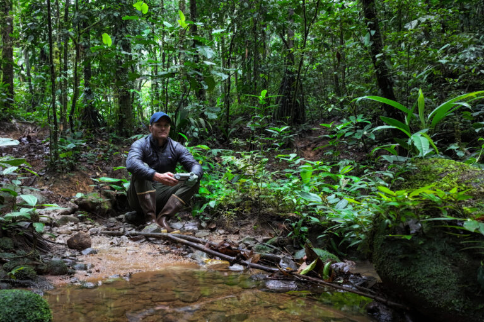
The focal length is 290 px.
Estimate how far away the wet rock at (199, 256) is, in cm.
273.8
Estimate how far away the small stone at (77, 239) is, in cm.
275.6
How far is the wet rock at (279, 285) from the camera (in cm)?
200.0
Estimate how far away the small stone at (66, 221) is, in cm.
369.5
